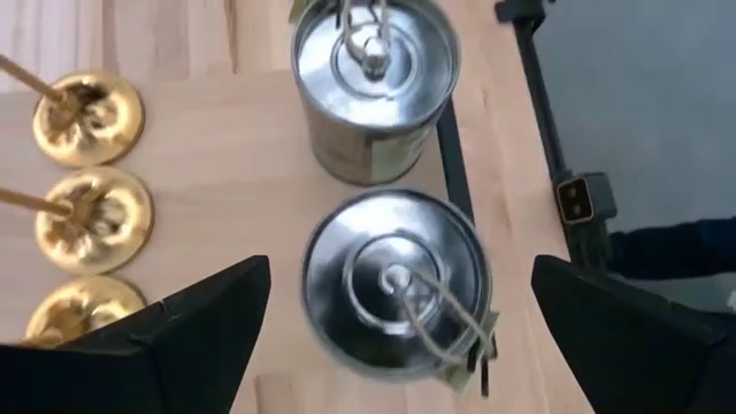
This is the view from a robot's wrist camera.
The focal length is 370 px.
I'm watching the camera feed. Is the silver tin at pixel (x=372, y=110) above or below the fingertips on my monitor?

above

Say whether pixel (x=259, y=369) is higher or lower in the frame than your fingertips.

lower

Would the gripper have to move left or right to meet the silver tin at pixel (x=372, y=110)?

left

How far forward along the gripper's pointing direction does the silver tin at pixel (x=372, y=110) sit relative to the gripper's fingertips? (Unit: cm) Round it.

7

